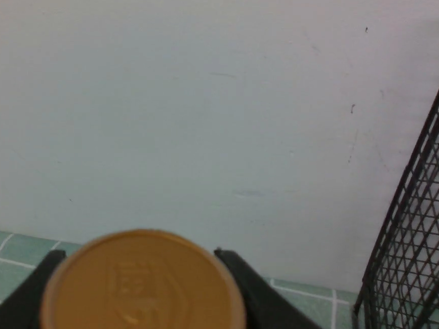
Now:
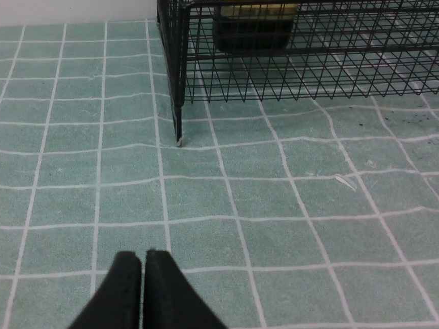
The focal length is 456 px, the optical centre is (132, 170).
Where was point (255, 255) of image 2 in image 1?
out of view
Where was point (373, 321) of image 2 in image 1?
out of view
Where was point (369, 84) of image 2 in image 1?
out of view
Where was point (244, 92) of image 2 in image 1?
out of view
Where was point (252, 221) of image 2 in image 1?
out of view
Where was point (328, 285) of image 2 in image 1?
out of view
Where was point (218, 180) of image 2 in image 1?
out of view
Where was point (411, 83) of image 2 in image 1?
out of view
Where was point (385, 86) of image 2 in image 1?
out of view
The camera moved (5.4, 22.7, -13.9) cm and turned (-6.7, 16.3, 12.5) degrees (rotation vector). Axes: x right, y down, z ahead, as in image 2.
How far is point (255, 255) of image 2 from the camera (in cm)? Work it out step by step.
Match in image 1: out of view, so can't triangulate
Depth by eye ≈ 32.1 cm
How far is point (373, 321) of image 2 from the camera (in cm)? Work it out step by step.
Match in image 1: out of view, so can't triangulate
Depth by eye ≈ 28.2 cm
